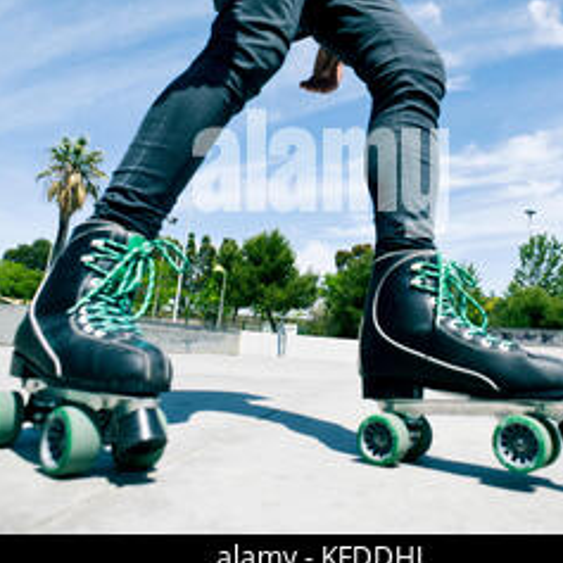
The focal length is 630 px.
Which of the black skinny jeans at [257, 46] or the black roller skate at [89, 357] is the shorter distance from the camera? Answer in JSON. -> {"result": "black roller skate"}
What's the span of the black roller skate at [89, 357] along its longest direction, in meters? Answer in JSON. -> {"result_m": 0.274}
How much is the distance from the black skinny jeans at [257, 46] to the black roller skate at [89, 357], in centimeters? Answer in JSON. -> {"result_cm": 47.4}
